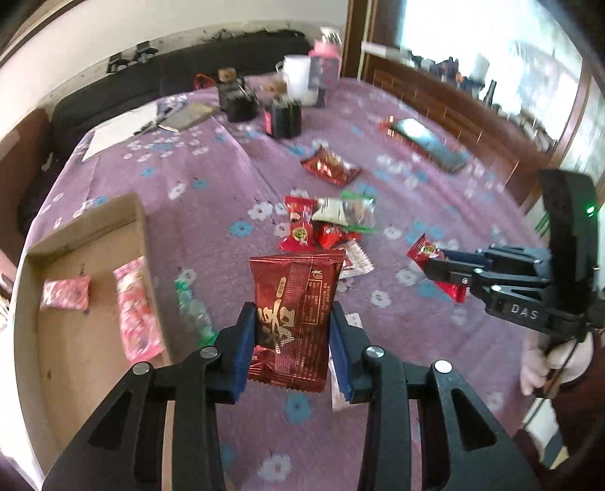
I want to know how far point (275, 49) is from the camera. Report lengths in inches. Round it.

43 inches.

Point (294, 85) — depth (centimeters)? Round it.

39 centimeters.

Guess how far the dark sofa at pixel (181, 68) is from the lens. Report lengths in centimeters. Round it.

94 centimeters.

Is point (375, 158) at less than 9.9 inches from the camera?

No.

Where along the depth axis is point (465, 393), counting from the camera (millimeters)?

48 millimeters.

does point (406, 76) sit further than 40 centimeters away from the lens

Yes.

